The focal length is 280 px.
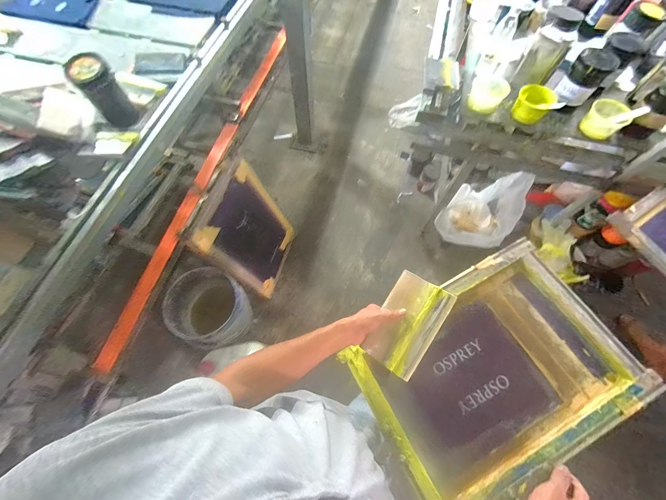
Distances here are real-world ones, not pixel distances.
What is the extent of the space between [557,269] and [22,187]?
1.790 metres

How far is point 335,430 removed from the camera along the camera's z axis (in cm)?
42.8

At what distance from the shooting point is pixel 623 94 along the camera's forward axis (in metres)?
0.963

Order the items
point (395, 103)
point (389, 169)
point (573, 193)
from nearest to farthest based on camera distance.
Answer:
point (573, 193) < point (389, 169) < point (395, 103)

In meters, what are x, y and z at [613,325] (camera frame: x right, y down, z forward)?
(1.410, 0.381, 1.407)

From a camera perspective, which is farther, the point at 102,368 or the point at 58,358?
the point at 58,358

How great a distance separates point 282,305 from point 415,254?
2.646 feet

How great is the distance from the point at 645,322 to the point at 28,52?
3133mm

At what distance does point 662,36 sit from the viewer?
96.5cm

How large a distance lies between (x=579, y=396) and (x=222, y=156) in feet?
4.503

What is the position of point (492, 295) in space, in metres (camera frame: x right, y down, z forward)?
(0.397, 0.114, 0.698)

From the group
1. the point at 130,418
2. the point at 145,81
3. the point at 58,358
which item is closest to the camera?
the point at 130,418

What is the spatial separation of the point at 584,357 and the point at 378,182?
1397 millimetres

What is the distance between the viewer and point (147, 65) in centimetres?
94.7

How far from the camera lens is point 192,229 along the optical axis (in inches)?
38.90

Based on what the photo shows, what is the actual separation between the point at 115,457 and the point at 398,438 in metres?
0.523

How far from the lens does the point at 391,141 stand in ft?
6.305

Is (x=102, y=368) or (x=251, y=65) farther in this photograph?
(x=251, y=65)

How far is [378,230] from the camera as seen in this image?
5.564 ft

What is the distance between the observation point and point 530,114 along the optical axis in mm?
898

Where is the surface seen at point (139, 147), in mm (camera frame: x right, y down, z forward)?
(-570, -303, 826)

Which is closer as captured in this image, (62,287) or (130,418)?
(130,418)

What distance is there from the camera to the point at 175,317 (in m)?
1.110
